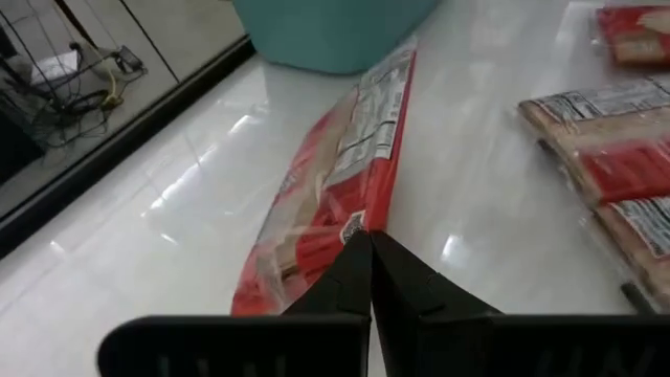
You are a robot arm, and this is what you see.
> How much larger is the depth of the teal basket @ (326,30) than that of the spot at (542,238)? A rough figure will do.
4 in.
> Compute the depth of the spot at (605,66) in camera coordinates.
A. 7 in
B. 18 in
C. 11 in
C. 11 in
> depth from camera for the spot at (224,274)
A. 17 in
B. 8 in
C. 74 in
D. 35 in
B. 8 in
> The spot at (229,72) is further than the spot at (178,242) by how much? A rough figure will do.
5 in.
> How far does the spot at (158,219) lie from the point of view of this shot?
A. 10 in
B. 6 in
A. 10 in
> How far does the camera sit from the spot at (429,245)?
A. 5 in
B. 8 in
B. 8 in
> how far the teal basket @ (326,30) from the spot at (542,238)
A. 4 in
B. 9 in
B. 9 in
